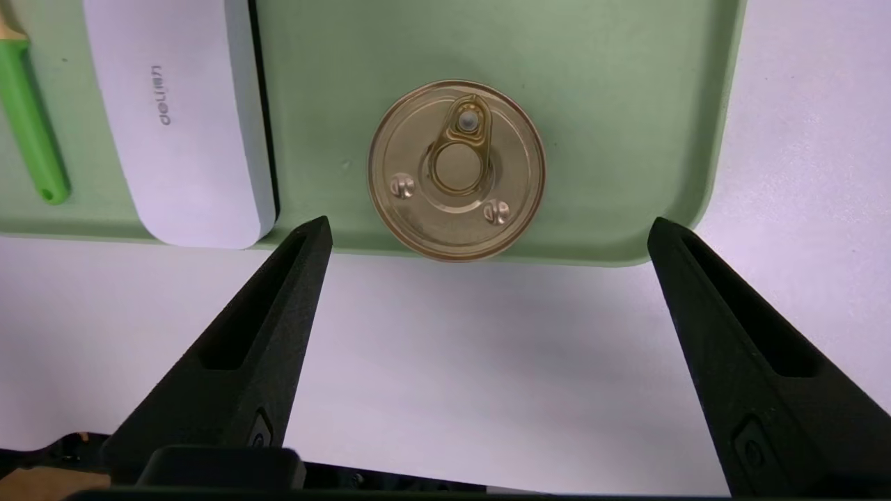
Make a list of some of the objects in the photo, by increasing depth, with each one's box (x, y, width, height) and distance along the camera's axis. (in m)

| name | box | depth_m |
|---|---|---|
| metal tin can | [368, 81, 178, 181] | 0.165 |
| green tray | [0, 0, 745, 266] | 0.180 |

